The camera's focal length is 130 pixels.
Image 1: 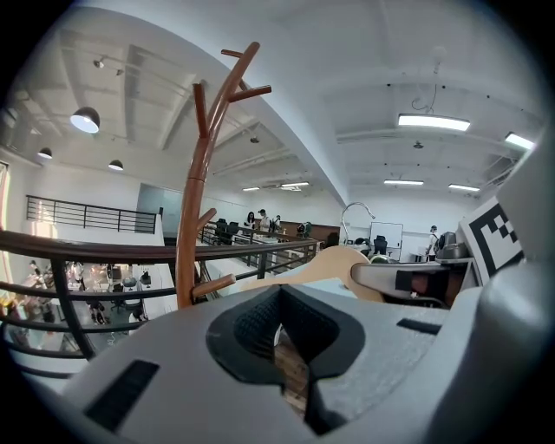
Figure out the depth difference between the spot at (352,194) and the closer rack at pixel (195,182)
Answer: ~4.89m
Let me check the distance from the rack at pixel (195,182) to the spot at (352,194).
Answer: ~5.97m
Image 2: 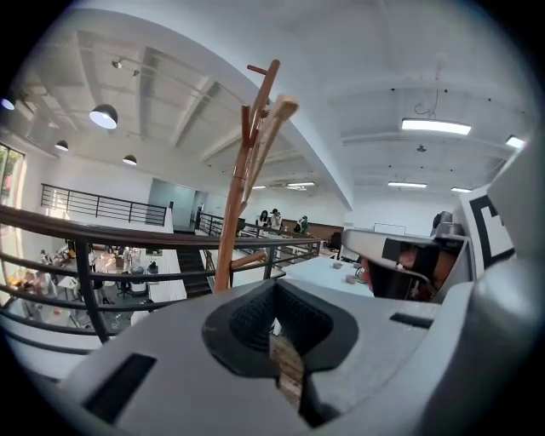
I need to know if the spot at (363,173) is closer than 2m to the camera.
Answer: no
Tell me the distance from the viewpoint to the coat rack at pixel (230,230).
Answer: ~0.28m
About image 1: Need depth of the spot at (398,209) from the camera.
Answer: ~4.14m
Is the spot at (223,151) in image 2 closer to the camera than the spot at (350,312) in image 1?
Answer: no
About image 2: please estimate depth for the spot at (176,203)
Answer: ~5.29m
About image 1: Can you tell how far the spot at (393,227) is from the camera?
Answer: ~4.16m
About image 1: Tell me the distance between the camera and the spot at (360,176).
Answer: ~4.51m
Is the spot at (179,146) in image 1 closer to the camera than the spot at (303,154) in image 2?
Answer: no
